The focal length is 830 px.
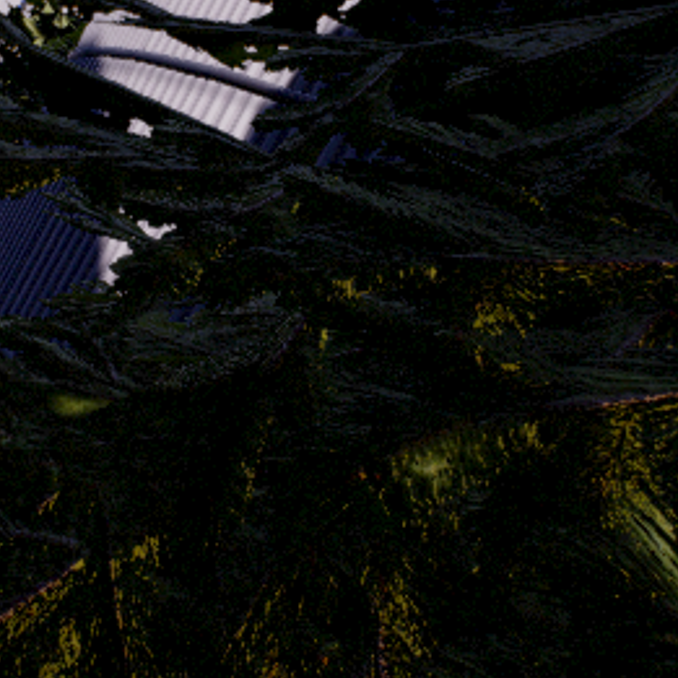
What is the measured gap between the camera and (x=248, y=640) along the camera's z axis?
6.93ft

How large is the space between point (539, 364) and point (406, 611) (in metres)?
0.84

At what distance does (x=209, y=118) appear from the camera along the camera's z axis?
6684 millimetres

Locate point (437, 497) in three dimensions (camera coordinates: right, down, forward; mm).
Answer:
(145, 242, 1408)

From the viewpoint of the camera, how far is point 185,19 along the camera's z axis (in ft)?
13.4

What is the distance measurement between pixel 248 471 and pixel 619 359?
94 centimetres

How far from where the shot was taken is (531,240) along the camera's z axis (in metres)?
2.21

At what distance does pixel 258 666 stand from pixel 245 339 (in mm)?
1402

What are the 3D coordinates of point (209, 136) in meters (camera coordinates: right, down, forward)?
(-0.40, -0.62, 2.43)

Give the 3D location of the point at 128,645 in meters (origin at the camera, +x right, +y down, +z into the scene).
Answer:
(-0.49, 0.68, 1.94)

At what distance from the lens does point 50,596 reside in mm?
1912

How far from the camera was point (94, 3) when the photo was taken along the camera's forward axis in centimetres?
377

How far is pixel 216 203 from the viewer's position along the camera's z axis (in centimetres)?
216

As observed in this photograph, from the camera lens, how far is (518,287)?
79.0 inches

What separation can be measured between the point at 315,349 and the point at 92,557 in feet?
2.74

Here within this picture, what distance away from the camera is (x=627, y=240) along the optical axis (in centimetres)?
236
